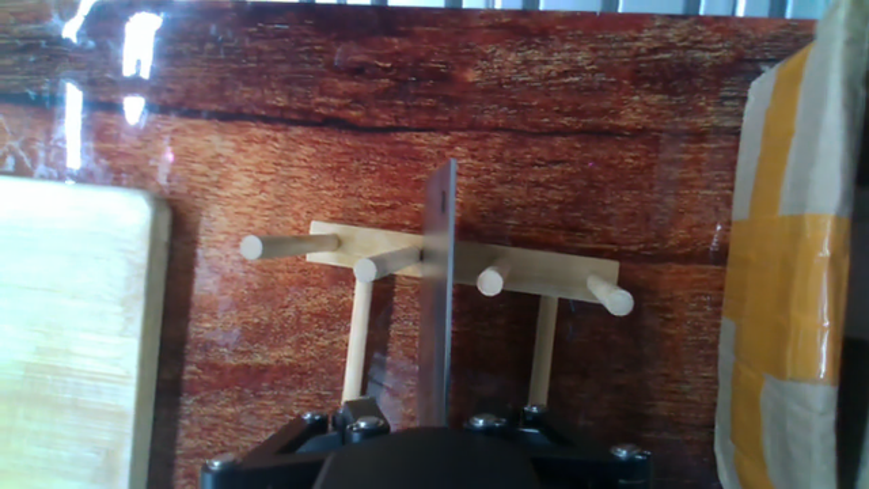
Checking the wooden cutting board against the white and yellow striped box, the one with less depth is the white and yellow striped box.
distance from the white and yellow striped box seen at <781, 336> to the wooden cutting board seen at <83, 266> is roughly 13 inches
